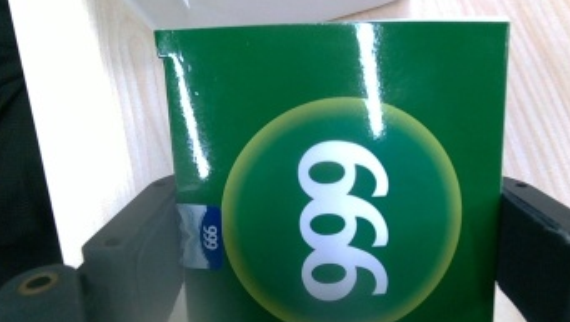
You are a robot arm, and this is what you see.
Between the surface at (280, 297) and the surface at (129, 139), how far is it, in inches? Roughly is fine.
7 inches.

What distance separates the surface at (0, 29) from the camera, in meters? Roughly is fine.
0.33 meters.

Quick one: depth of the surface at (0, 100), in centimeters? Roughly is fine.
32 centimeters.

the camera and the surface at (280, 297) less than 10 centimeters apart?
Yes.

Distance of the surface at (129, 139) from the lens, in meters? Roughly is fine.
0.23 meters.

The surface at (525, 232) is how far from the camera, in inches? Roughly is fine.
3 inches.

